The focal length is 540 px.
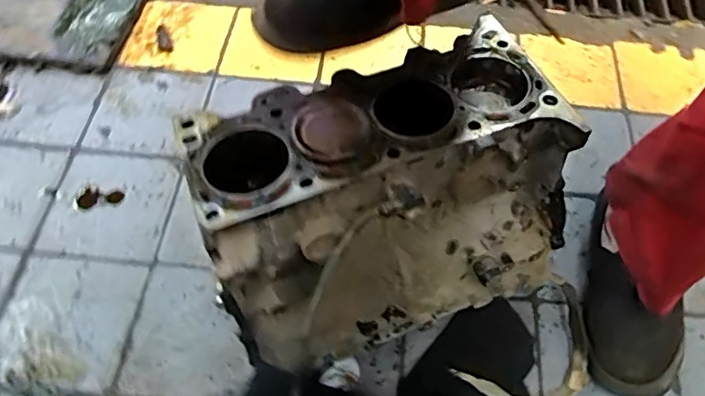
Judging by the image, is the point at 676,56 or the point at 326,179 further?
the point at 676,56

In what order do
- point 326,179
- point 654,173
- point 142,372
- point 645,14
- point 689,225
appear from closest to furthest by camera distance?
1. point 326,179
2. point 689,225
3. point 654,173
4. point 142,372
5. point 645,14

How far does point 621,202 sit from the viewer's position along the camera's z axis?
1.943 feet

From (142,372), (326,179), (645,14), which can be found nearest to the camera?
(326,179)

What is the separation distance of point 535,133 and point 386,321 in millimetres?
243

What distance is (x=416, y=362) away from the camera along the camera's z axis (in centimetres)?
61.0

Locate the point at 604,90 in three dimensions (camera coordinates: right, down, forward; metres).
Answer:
(0.391, -0.168, 0.820)

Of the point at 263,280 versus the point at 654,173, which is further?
the point at 654,173

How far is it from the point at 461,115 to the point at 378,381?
31.0cm

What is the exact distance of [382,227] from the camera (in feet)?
1.720

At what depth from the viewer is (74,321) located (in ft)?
2.100

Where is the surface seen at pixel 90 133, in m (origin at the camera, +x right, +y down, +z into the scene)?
(-0.366, -0.091, 0.777)

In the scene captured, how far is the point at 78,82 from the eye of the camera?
0.820 meters

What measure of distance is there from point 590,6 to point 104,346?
3.193 ft

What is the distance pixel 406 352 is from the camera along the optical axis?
0.618 meters

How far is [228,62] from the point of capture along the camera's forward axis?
0.841 metres

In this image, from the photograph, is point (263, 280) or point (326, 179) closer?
point (326, 179)

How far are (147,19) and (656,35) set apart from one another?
34.17 inches

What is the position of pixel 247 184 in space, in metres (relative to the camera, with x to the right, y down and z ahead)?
(-0.100, -0.013, 0.523)

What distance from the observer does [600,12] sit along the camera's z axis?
98.6 centimetres

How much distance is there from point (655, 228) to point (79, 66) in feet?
2.638

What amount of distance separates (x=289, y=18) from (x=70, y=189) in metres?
0.454

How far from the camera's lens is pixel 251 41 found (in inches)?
33.84
